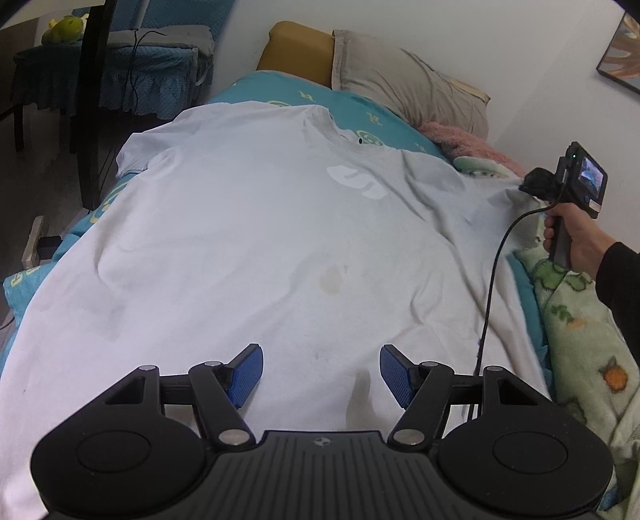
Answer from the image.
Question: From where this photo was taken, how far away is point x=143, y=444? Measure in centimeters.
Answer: approximately 5.0 cm

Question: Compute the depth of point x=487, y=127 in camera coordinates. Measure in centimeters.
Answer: approximately 96.7 cm

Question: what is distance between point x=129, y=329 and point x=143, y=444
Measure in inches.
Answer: approximately 4.7 in

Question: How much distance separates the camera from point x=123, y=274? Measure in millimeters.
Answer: approximately 154 mm

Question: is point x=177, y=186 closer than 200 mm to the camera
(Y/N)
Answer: N

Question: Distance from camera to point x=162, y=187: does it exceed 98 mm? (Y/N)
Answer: Y

